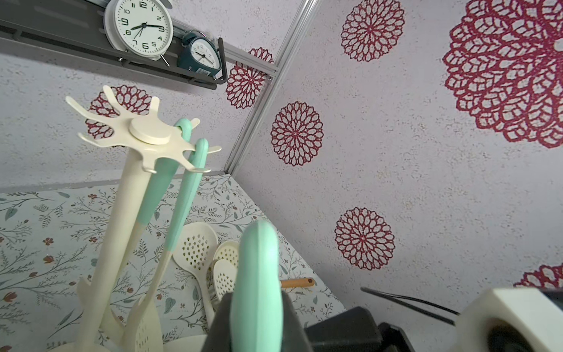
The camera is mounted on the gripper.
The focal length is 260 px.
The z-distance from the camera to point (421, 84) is 67.5 cm.
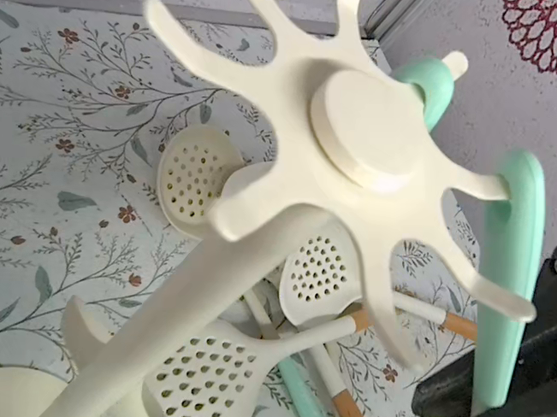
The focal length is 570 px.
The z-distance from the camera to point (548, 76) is 74.2 cm.
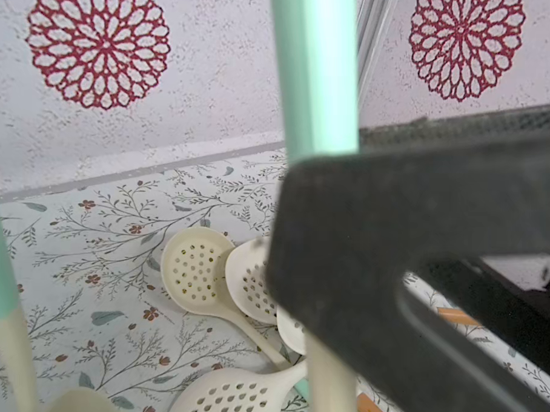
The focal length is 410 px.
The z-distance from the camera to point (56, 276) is 51.3 cm.
